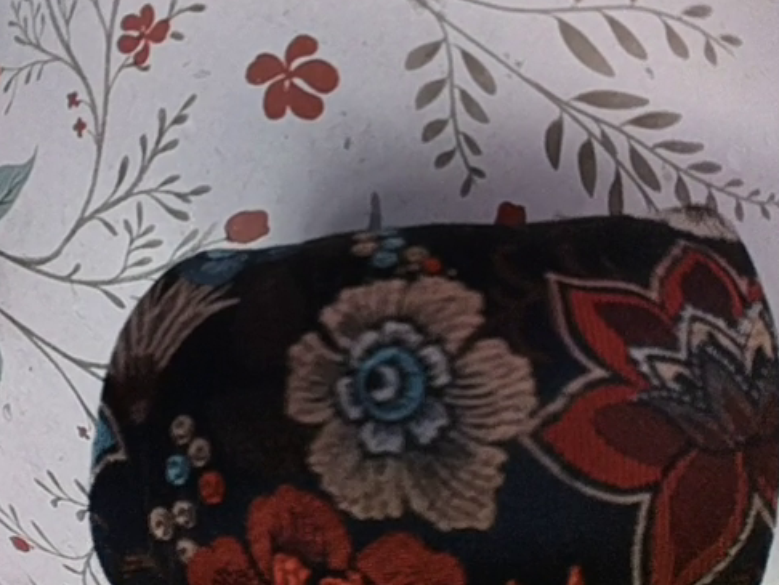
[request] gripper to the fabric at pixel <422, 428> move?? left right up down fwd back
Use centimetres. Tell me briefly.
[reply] It needs 0.1 centimetres right, 4.7 centimetres up and 2.1 centimetres back.
